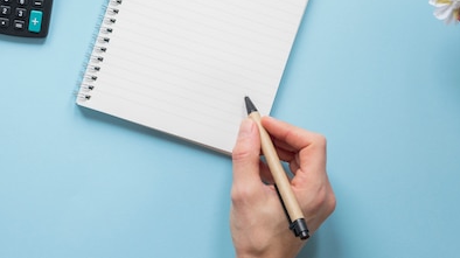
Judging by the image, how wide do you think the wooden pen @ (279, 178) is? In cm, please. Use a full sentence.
From the image, the width of the wooden pen @ (279, 178) is estimated at 1.1 centimetres.

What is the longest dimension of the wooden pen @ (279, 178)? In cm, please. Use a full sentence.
Measured along its longest side, the wooden pen @ (279, 178) is about 12.3 centimetres.

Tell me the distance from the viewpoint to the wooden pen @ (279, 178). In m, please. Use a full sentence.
The estimated depth of the wooden pen @ (279, 178) from the camera is 0.777 metres.

